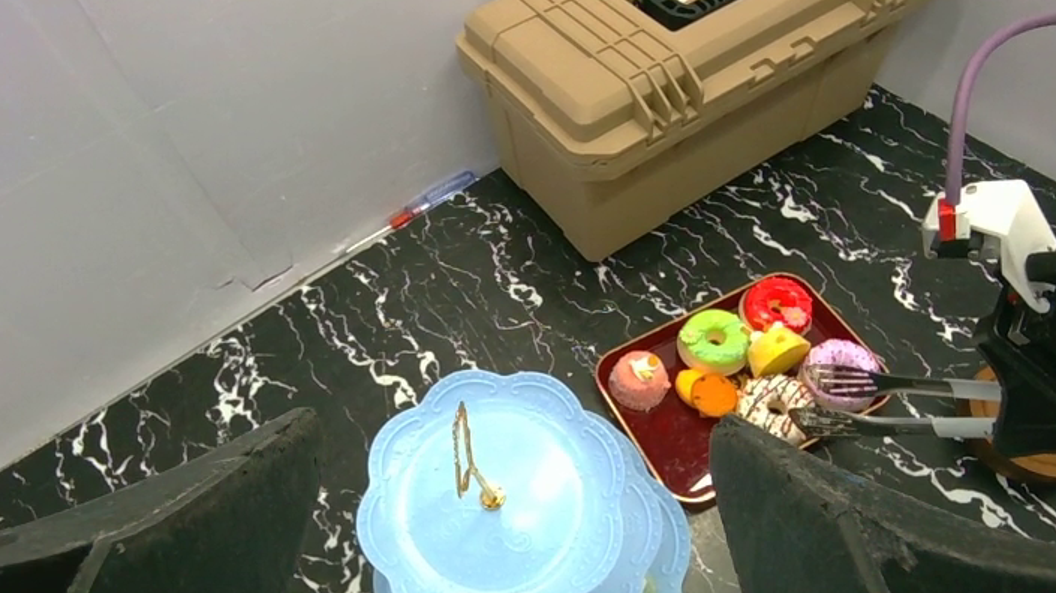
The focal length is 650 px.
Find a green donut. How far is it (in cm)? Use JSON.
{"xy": [715, 337], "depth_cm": 62.8}
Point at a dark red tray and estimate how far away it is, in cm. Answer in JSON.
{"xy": [665, 430], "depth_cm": 60.1}
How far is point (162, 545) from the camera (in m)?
0.08
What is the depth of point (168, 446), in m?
0.66
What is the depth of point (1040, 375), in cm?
35.8
